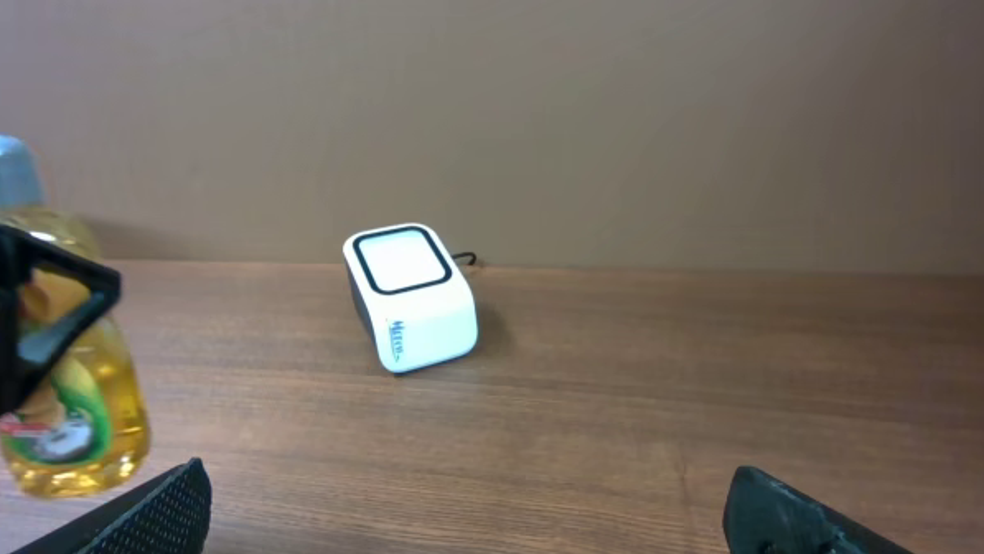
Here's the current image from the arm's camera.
How far should I advance the hand so its fingertips are level with the bottle, in centimetres? -> 11.8
Looking at this photo, what's the depth of the boxy white scanner, in centimetres? -> 44.1
Could you work out how far sideways the hand has to go to line up with the boxy white scanner, in centimetres? -> 4.7 left
